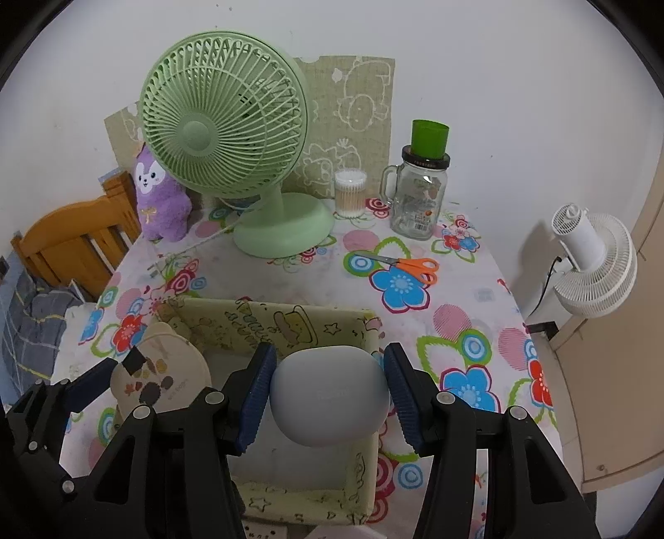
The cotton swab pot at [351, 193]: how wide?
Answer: 5.1 centimetres
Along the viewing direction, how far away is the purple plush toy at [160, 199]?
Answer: 37.0 centimetres
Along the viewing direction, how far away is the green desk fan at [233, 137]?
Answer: 20.4 centimetres
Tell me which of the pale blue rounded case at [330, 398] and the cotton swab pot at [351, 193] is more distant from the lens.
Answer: the cotton swab pot
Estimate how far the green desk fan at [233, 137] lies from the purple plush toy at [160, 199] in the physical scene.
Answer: 27.1 centimetres
